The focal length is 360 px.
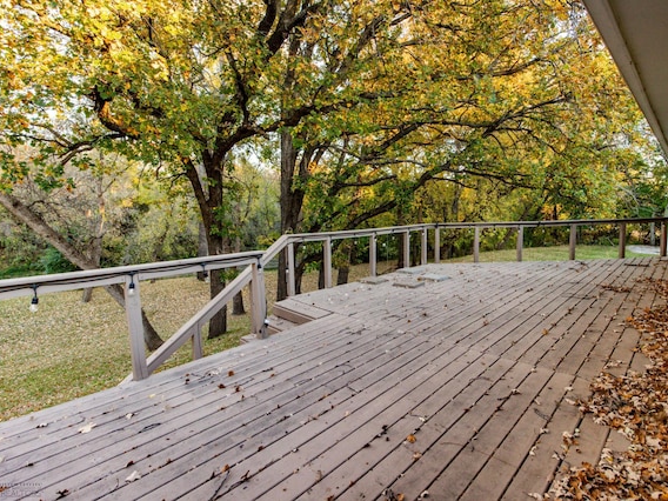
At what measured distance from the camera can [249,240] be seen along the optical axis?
59.9 feet

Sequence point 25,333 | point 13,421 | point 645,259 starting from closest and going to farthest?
point 13,421
point 645,259
point 25,333

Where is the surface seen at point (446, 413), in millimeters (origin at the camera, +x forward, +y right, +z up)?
(2183, 686, -990)

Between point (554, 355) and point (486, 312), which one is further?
point (486, 312)

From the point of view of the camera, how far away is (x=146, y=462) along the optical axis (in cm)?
185

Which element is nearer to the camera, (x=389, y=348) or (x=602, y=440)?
(x=602, y=440)

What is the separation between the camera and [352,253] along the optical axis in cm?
1376

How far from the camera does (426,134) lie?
991cm

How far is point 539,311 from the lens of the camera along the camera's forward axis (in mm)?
4259

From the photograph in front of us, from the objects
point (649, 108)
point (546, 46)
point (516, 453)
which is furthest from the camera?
point (546, 46)

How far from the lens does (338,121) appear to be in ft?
21.5

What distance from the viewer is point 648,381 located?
2.46 metres

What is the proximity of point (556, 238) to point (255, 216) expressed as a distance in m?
16.9

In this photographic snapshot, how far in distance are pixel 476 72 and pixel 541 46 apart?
1.18 m

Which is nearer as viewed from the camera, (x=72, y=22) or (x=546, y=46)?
(x=72, y=22)

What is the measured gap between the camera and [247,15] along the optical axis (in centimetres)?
655

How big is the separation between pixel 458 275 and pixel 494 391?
4.44 metres

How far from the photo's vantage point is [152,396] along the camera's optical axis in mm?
2535

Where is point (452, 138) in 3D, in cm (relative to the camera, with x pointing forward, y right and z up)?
(920, 304, 288)

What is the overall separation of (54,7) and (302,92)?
11.3 feet

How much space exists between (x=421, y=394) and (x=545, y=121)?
24.6 ft

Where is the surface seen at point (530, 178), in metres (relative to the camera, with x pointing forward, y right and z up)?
(8.29, 4.61, 1.69)

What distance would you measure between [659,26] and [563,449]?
2607 millimetres
